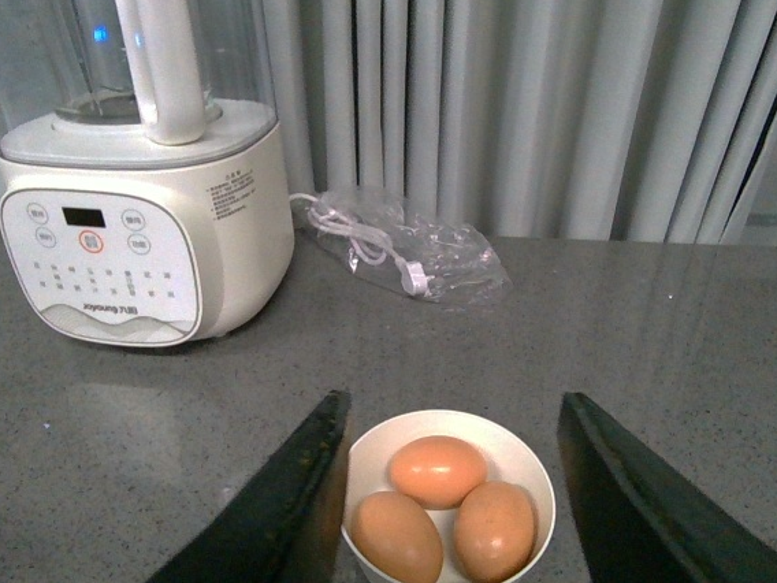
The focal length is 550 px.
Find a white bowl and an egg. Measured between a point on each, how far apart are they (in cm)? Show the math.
White bowl: pixel (512, 461), depth: about 32.0 cm
Egg: pixel (435, 470), depth: about 30.9 cm
Difference in the image plane: about 4.6 cm
Depth difference = 32.0 - 30.9 = 1.1 cm
Total distance = sqrt(difference in the image plane^2 + depth difference^2) = sqrt(4.6^2 + 1.1^2) = 4.7 cm
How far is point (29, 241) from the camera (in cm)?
39.6
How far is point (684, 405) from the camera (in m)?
0.418
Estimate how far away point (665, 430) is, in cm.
39.6
